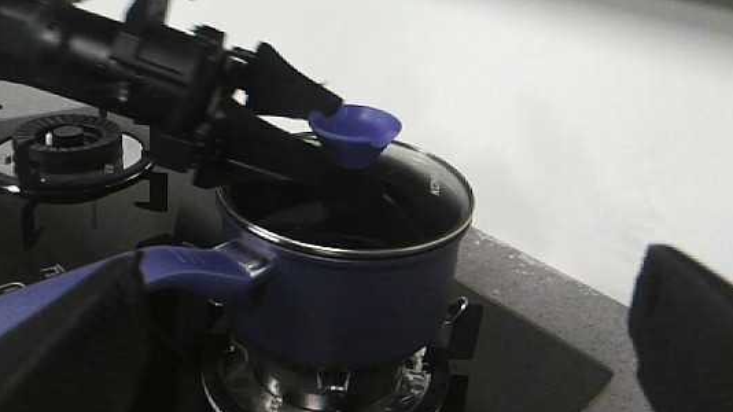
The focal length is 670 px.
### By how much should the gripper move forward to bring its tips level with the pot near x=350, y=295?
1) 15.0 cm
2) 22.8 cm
2

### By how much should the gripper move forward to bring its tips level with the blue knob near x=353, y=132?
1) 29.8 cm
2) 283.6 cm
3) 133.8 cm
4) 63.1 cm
1

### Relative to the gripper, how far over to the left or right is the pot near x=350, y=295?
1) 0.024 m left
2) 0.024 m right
1

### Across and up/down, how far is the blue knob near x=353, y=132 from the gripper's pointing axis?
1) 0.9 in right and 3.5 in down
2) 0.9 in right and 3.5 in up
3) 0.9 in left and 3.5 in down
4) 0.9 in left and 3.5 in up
3

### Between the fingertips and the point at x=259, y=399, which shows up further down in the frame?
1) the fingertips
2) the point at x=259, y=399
2

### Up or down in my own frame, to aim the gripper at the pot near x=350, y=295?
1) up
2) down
2

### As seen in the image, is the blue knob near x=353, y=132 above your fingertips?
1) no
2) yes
2

